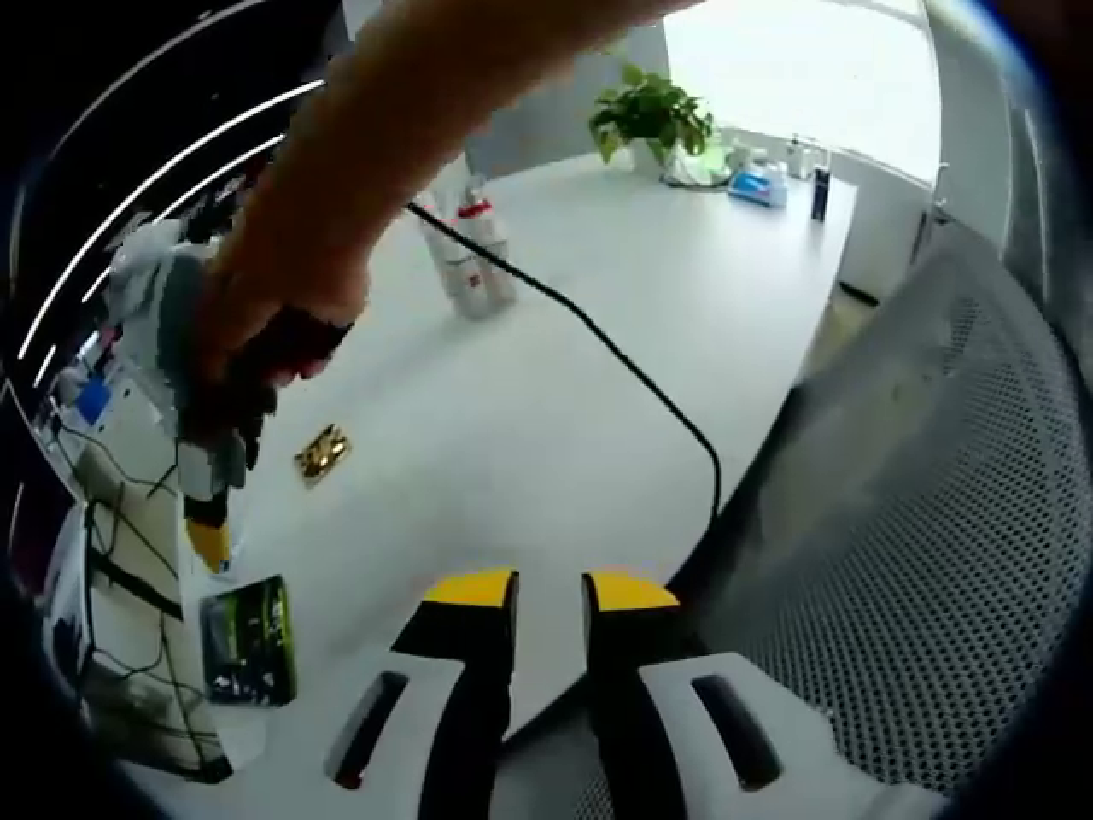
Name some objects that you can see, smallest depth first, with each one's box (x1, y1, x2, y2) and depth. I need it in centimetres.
white bottle: [458, 178, 517, 309], 37.9 cm
black bottle: [811, 167, 830, 222], 52.2 cm
white bottle: [767, 162, 787, 208], 63.6 cm
green potted plant: [589, 63, 714, 178], 73.7 cm
white bottle: [786, 135, 811, 179], 92.4 cm

